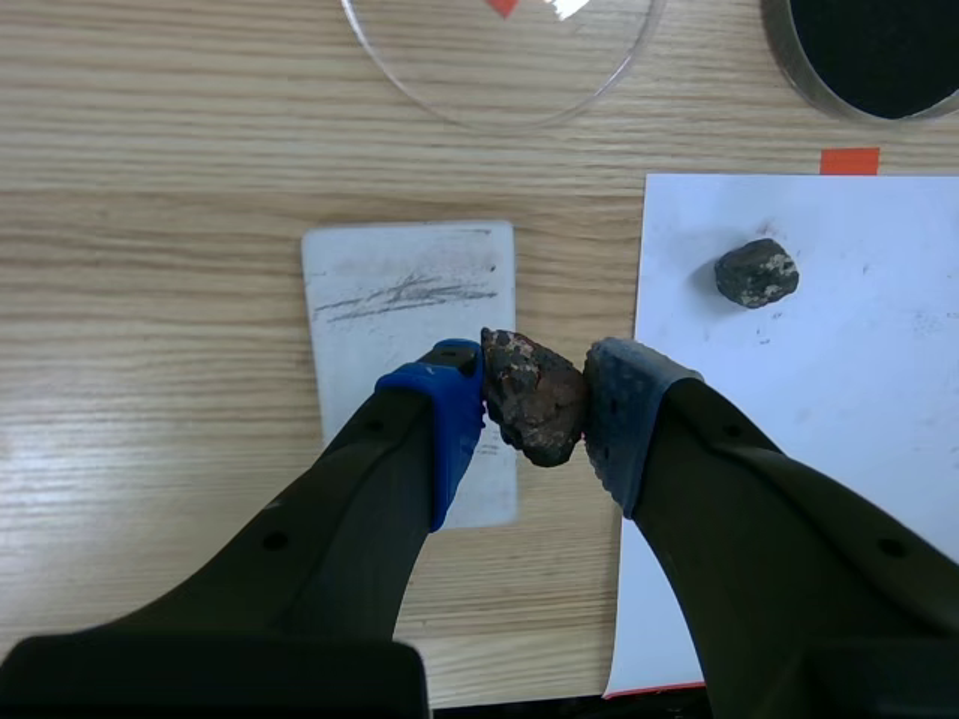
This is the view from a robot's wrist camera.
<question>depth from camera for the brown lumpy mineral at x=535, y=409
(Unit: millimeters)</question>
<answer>130</answer>
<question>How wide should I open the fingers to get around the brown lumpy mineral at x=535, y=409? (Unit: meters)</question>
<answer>0.023</answer>
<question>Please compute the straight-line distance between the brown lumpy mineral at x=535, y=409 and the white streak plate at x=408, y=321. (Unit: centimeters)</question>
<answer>6.2</answer>
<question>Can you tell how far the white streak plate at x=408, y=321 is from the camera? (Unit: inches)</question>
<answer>6.9</answer>
